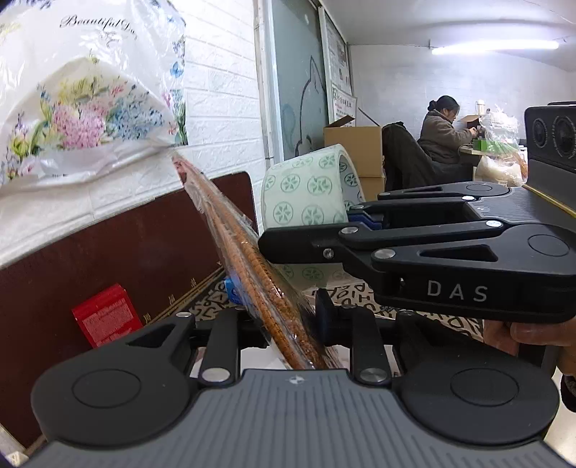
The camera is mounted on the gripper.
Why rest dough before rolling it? To relax the gluten
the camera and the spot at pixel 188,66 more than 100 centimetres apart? No
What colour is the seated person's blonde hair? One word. Black
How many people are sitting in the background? There is one person sitting in the background.
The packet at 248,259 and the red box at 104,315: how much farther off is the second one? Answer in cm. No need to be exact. 20 centimetres
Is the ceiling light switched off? No, the ceiling light is on.
